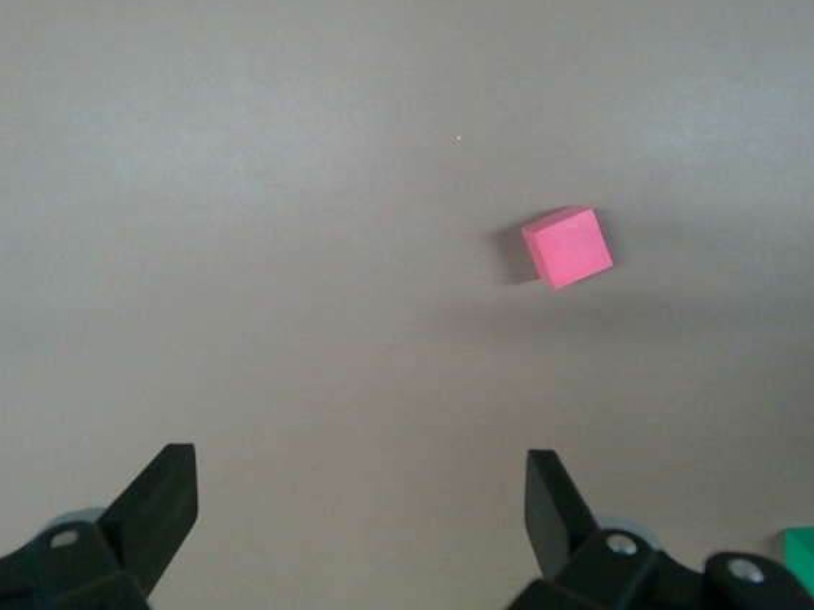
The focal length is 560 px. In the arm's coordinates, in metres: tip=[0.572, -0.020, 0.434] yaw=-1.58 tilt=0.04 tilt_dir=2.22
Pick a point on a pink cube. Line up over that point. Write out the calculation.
Pink cube: at (564, 241)
Where the gripper would land: (402, 279)
Gap right in the picture ≈ 0.155 m
Gap up in the picture ≈ 0.042 m
Picture right, in the arm's axes = (cos(yaw), sin(yaw)) = (cos(-1.58), sin(-1.58)) = (-0.009, -1.000)
Picture up, in the arm's axes = (-sin(yaw), cos(yaw)) = (1.000, -0.009)
Move = gap right × picture right + gap up × picture up = 0.155 × (-0.009, -1.000) + 0.042 × (1.000, -0.009) = (0.041, -0.155) m
Goal = tip + move = (0.572, -0.020) + (0.041, -0.155) = (0.613, -0.175) m
Length of the move = √(0.041² + (-0.155)²) = 0.160 m
Already lined up (within 0.02 m)? 0.160 ≥ 0.02, so no
